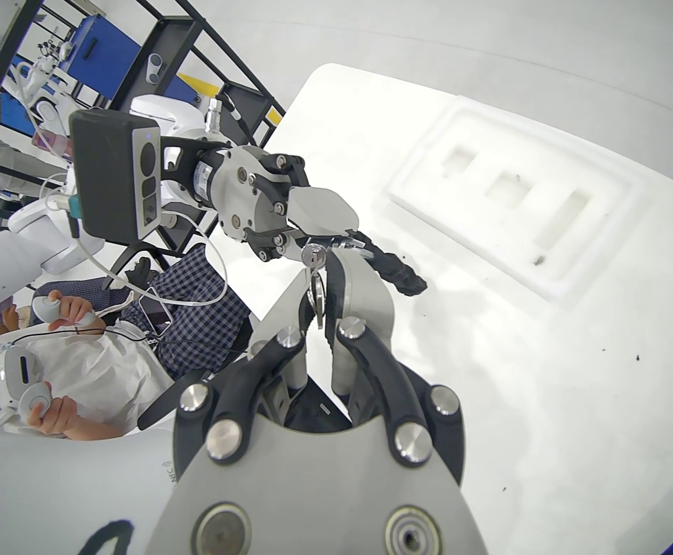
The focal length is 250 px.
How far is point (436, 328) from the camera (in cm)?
41.2
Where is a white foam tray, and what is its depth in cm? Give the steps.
Location: (529, 195)
Opposite edges: (476, 253), (556, 129)
Size in the image = sqrt((556 - 476)**2 + (253 - 129)**2) = 148 px
True size ~ 22.9 cm
Depth = focal length * true size / size in the image = 250 * 22.9 / 148 = 38.7 cm
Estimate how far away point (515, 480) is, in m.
0.326
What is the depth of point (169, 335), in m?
0.724
